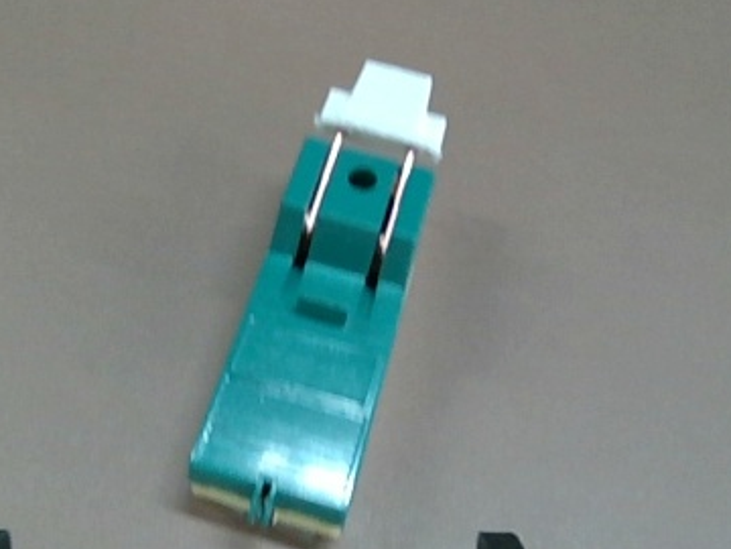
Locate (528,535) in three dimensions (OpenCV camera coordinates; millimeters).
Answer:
(47, 75, 229)

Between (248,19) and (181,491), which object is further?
(248,19)

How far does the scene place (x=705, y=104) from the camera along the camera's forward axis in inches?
13.16

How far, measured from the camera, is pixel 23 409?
227mm

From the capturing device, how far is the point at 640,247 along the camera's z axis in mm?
290

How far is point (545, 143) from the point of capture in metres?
0.311

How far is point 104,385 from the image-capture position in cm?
23.5

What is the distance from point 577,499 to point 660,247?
0.341ft

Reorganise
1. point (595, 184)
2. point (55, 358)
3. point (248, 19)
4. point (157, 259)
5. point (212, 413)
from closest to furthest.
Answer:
1. point (212, 413)
2. point (55, 358)
3. point (157, 259)
4. point (595, 184)
5. point (248, 19)

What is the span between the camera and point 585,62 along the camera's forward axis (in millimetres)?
339

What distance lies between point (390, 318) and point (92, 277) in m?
0.101

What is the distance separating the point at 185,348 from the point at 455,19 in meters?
0.191

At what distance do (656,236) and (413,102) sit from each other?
11.0 centimetres

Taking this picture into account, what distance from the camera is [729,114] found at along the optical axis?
0.333 meters

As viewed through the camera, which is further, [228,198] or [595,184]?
[595,184]

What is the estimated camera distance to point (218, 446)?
0.202 metres

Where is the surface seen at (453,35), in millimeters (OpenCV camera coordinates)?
(37, -101, 338)

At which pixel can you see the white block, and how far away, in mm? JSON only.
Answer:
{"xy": [384, 120], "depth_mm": 240}
